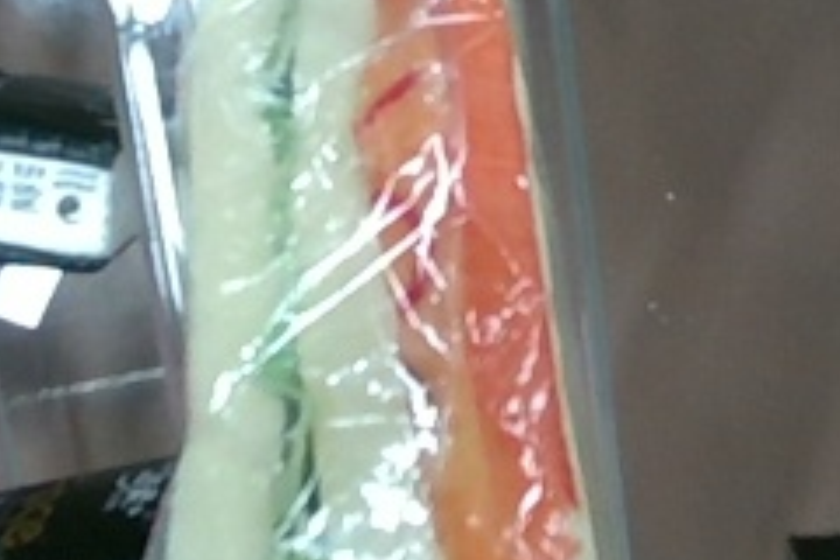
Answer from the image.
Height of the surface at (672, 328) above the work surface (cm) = 0
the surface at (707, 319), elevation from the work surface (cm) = 0
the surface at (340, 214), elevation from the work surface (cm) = 21
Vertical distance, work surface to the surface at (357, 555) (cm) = 24
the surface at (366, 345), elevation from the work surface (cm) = 22
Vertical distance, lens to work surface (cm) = 38
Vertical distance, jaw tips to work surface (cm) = 24
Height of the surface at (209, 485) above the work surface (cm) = 23
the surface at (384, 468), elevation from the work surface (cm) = 23
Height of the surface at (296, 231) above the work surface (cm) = 21
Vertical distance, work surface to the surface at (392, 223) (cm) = 21
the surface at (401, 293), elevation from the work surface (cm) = 21
